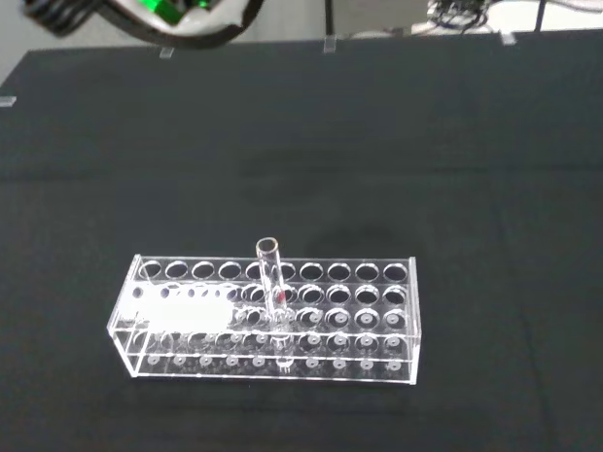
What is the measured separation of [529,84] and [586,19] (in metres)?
1.72

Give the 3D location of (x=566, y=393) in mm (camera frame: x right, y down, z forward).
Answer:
(217, 137, 490)

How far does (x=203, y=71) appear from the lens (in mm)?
903

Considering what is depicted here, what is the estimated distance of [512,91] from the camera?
808 millimetres

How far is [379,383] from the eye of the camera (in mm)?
506

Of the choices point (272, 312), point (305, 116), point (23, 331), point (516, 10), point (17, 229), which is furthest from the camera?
point (516, 10)

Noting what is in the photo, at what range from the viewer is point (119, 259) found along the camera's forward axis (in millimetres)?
634

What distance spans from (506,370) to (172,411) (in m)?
0.28

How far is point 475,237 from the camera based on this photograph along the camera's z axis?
0.62m

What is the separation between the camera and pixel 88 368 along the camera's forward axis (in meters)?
0.54

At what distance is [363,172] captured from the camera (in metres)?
0.71

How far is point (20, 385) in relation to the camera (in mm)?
531

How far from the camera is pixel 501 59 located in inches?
34.22

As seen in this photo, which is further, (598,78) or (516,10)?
(516,10)

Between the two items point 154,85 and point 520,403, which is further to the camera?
point 154,85

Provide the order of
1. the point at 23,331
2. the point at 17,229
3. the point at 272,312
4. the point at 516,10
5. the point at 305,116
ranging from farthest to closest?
the point at 516,10
the point at 305,116
the point at 17,229
the point at 23,331
the point at 272,312

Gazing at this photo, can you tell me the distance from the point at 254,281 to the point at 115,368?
149mm

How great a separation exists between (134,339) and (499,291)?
33.8 centimetres

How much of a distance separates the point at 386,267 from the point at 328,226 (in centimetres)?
14.8

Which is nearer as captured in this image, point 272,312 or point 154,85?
point 272,312

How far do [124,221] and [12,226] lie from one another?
127 millimetres

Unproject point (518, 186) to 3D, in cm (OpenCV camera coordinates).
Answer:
(24.6, -4.5, 67.4)

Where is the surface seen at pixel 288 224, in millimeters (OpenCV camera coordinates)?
(-15, -2, 655)
